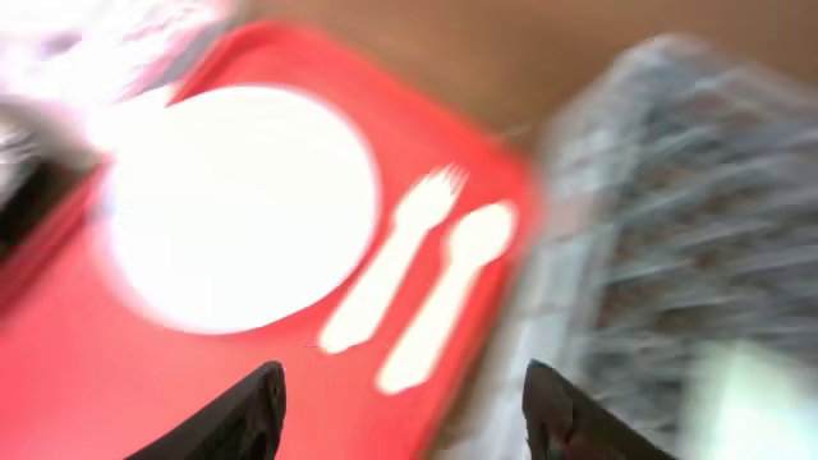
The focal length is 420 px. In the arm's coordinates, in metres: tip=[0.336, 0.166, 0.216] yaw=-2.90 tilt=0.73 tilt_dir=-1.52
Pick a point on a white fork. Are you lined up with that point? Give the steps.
White fork: at (390, 268)
Going straight down, the gripper lands at: (354, 360)
Error right in the image ≈ 0.024 m
Error up in the image ≈ 0.068 m
Image right, in the arm's axes = (cos(yaw), sin(yaw)) = (cos(-2.90), sin(-2.90)) = (-0.971, -0.239)
Image up, in the arm's axes = (-sin(yaw), cos(yaw)) = (0.239, -0.971)
Move = error right * image right + error up * image up = 0.024 * (-0.971, -0.239) + 0.068 * (0.239, -0.971) = (-0.007, -0.072) m
New position = tip + move = (0.336, 0.166) + (-0.007, -0.072) = (0.329, 0.094) m
Length of the move = sqrt((-0.007)^2 + (-0.072)^2) = 0.072 m
Lined up (within 0.02 m)? 0.072 >= 0.02, so no
